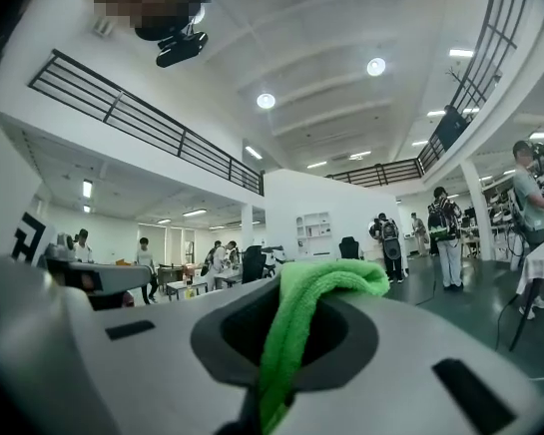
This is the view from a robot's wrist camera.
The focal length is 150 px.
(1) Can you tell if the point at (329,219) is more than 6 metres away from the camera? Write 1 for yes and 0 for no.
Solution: 0
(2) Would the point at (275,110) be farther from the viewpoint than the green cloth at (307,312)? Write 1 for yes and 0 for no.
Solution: 1
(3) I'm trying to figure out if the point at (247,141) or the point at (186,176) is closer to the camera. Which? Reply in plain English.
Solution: The point at (186,176) is closer.
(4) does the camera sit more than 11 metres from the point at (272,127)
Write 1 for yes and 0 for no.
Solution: 0
